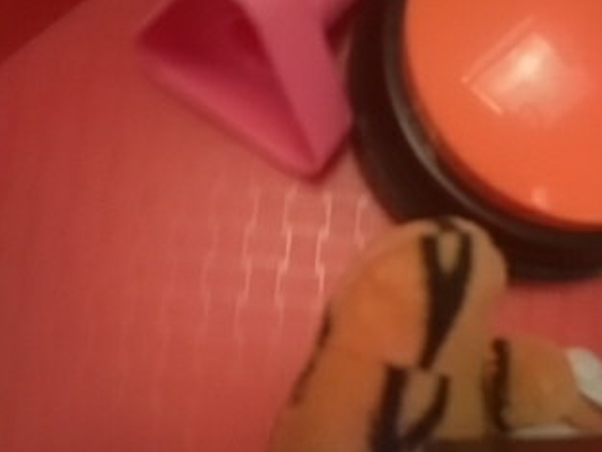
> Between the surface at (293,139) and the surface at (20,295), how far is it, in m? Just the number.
0.070
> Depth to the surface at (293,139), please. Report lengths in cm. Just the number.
14.3
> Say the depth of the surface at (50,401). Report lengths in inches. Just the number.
5.7
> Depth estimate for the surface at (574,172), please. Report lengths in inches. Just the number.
4.5
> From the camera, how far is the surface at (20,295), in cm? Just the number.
14.7
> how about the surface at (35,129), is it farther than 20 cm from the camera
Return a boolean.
false
